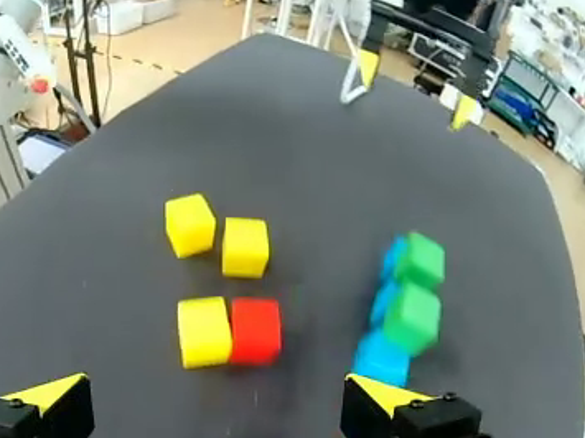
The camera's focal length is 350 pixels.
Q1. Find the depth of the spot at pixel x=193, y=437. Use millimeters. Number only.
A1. 171

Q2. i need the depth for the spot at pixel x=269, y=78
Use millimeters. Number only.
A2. 510

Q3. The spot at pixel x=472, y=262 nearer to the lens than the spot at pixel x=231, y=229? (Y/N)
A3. N

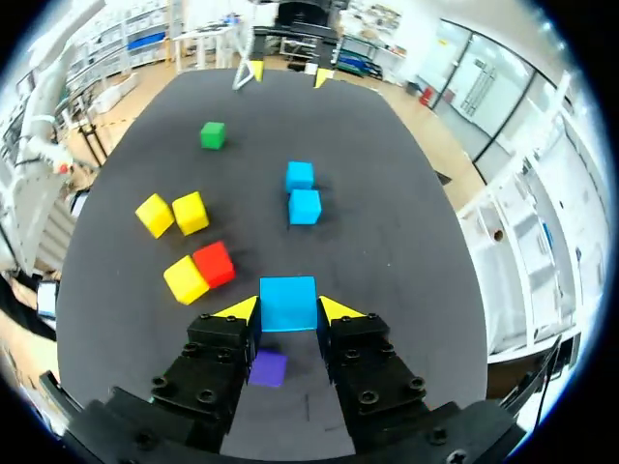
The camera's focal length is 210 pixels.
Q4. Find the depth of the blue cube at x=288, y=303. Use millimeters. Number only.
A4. 114

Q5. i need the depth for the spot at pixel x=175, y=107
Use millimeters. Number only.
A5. 333

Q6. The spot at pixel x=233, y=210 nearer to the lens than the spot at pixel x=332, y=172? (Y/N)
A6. Y

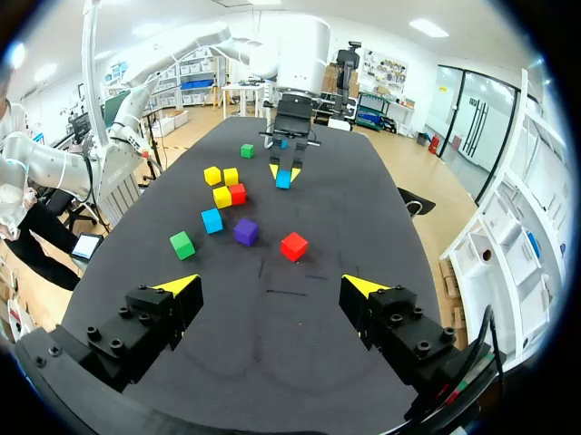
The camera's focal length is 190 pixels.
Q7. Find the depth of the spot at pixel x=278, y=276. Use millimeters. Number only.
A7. 278

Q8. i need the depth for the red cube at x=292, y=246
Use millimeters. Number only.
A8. 291

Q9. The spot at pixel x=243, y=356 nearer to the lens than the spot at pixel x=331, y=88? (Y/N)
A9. Y

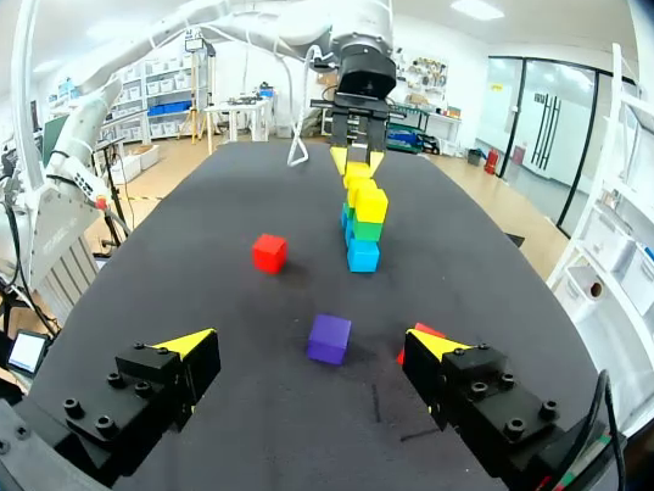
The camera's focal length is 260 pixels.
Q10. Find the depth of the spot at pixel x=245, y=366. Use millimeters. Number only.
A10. 192

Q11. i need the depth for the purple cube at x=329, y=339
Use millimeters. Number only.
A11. 191

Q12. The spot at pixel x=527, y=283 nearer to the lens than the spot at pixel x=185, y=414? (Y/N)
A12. N

